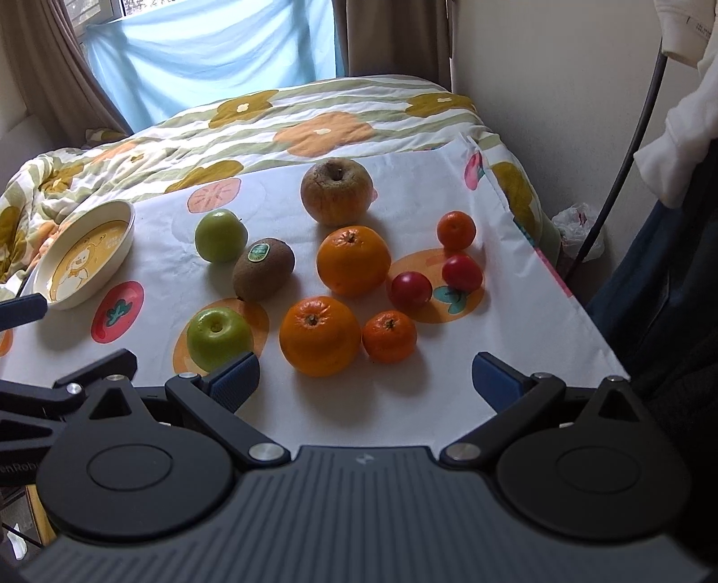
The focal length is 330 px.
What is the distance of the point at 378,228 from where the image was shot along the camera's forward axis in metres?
0.34

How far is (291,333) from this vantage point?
222mm

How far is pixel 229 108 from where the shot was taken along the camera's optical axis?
1.13 meters

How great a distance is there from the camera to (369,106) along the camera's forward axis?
1005 millimetres

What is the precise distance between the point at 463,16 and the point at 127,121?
1759mm

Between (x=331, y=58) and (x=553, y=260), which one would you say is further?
(x=331, y=58)

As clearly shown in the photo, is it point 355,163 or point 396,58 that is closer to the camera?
point 355,163

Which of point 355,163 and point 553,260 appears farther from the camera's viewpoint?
point 553,260

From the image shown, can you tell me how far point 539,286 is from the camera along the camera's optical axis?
0.714ft

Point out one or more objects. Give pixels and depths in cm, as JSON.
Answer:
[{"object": "plastic bag", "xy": [577, 229], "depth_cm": 69.8}, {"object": "white printed cloth", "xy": [404, 189], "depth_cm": 38.8}, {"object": "wrinkled apple", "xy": [337, 191], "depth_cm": 30.7}, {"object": "kiwi", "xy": [264, 268], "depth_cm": 27.5}, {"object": "empty duck-print bowl", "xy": [85, 260], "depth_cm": 35.2}]

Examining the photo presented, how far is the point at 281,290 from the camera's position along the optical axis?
0.30 meters

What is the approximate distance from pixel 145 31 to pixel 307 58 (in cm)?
88.3

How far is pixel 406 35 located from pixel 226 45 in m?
0.86

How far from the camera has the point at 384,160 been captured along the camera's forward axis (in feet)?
1.43

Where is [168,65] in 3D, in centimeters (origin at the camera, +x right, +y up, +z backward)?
(-98.3, 106.0, -122.2)

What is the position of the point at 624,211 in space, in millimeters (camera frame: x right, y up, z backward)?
(598, 147, -583)

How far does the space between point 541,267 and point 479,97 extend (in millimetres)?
1209

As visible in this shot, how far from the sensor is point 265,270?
0.903 ft
